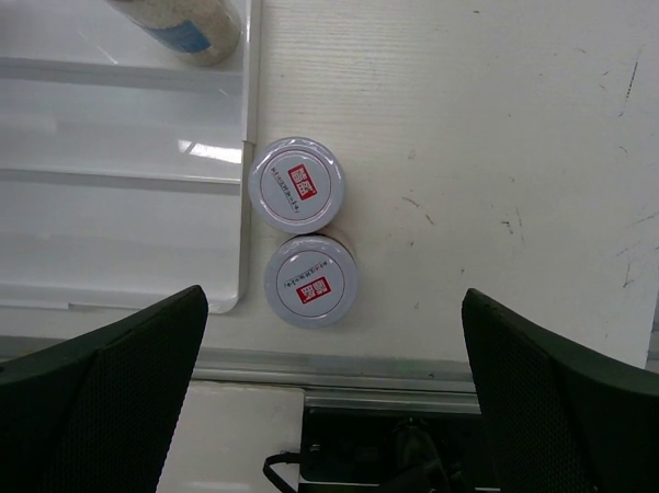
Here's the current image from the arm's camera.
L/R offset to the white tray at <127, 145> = Left by 17.8 cm
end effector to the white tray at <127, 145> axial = 20.4 cm
